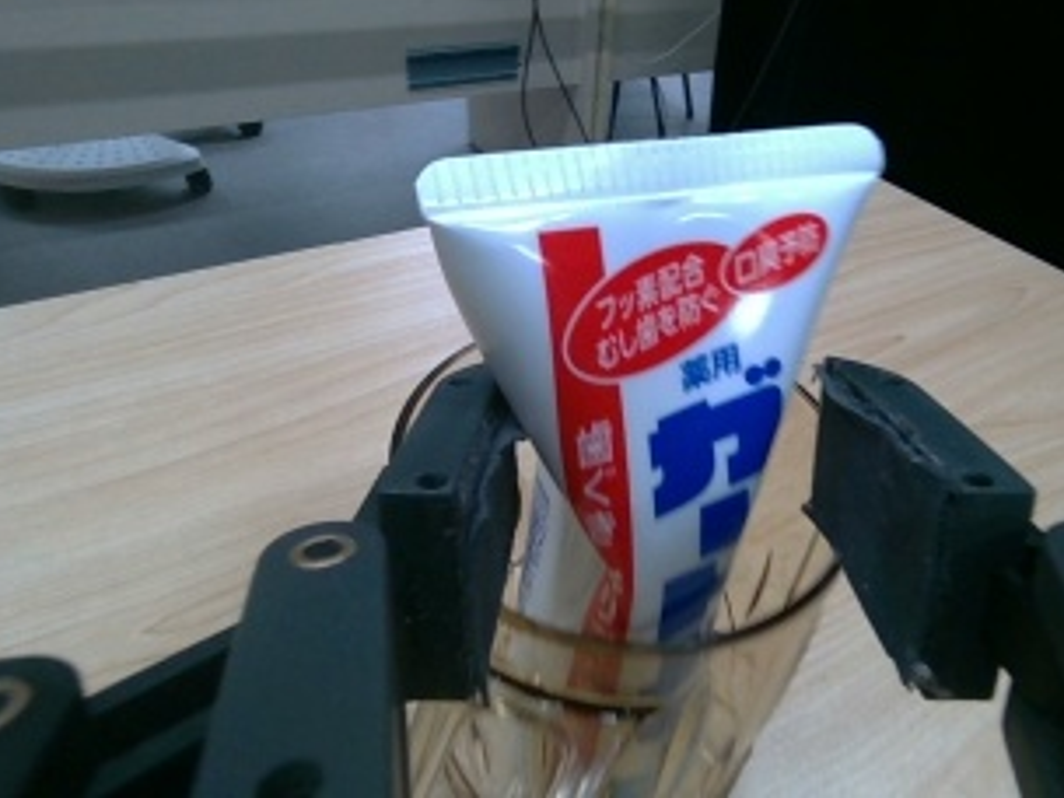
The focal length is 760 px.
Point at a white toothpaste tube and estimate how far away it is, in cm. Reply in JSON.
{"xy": [642, 253], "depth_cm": 7.1}
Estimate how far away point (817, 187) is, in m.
0.075
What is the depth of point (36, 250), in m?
1.511
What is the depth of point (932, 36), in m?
1.084
